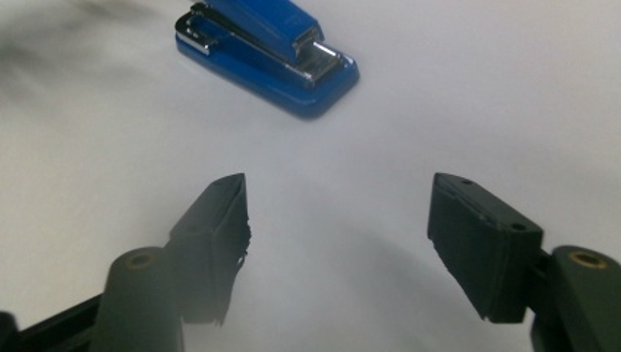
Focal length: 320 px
<question>Give the depth of pixel column 394, row 207 relative to the camera.</question>
<answer>Depth: 143 millimetres.</answer>
<question>Judging from the image, how far is pixel column 198, row 31 from pixel column 432, row 85?</question>
<answer>Close to 152 millimetres.</answer>
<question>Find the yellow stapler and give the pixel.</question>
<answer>There isn't a yellow stapler in this view.</answer>
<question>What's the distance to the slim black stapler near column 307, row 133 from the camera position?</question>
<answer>There isn't a slim black stapler in this view.</answer>
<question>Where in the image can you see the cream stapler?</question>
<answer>I can't answer that: there isn't a cream stapler in the photo.</answer>
<question>Where in the image can you see the stapler?</question>
<answer>column 265, row 49</answer>
